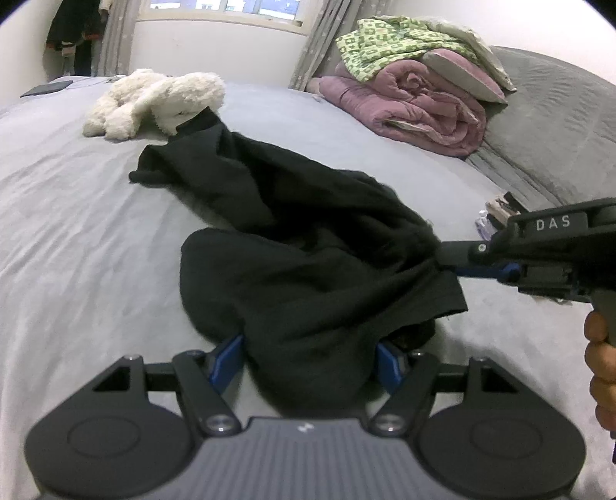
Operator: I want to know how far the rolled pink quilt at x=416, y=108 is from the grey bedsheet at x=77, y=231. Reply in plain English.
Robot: A straight line from the rolled pink quilt at x=416, y=108 to the grey bedsheet at x=77, y=231 would be 955 millimeters long.
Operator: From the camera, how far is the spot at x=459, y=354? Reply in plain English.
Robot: The spot at x=459, y=354 appears at a camera distance of 205 millimeters.
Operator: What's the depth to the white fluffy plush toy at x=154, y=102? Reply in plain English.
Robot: From the lens, the white fluffy plush toy at x=154, y=102 is about 337 millimeters away.
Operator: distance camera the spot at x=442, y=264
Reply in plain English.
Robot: The camera's distance to the spot at x=442, y=264 comes out to 156 millimeters.
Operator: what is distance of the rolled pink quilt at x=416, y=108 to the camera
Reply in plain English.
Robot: From the look of it, the rolled pink quilt at x=416, y=108 is 782 millimeters from the camera.
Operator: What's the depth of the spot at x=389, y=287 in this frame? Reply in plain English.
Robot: The scene depth at the spot at x=389, y=287 is 143 millimeters.
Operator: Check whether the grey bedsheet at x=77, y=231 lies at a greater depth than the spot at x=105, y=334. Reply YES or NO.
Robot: YES
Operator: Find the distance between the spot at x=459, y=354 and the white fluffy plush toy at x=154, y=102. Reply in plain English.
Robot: The Euclidean distance from the spot at x=459, y=354 to the white fluffy plush toy at x=154, y=102 measures 500 millimeters.
